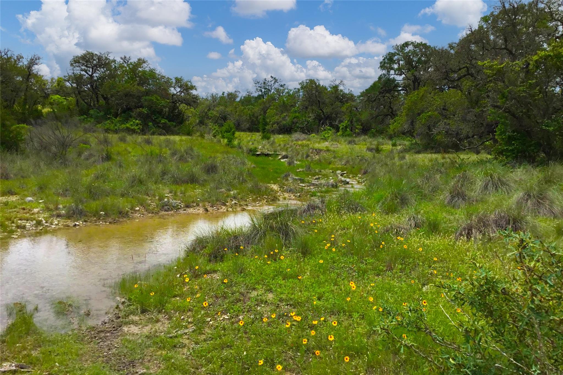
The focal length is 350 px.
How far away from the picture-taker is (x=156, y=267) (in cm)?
727

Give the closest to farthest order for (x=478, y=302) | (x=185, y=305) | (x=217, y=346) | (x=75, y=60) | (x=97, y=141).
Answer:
(x=478, y=302)
(x=217, y=346)
(x=185, y=305)
(x=97, y=141)
(x=75, y=60)

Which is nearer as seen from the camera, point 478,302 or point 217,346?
point 478,302

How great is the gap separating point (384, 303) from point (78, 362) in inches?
143

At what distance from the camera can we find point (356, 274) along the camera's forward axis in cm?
586

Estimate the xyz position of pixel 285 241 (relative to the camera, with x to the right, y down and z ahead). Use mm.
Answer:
(79, 1147, 7500)

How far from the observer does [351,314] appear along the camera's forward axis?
4738 millimetres

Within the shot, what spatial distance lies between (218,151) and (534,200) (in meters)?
16.9

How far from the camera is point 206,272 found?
21.4 feet

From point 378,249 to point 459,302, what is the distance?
3.71 m

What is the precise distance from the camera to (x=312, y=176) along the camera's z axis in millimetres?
18766

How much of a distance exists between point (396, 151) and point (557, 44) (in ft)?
47.2

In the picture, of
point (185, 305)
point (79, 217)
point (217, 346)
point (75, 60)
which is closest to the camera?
point (217, 346)

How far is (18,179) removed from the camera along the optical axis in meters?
12.8

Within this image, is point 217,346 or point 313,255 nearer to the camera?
point 217,346

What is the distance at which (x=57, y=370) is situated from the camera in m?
4.03

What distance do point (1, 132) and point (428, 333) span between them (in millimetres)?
19140

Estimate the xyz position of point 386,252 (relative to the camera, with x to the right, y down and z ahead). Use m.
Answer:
(1.96, 1.20, 6.54)

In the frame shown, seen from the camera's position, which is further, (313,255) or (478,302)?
(313,255)

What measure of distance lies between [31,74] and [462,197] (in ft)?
111

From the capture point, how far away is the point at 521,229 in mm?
7023

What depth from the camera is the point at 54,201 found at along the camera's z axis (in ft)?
36.8

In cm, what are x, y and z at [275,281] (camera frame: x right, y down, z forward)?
(-11, 154, 577)
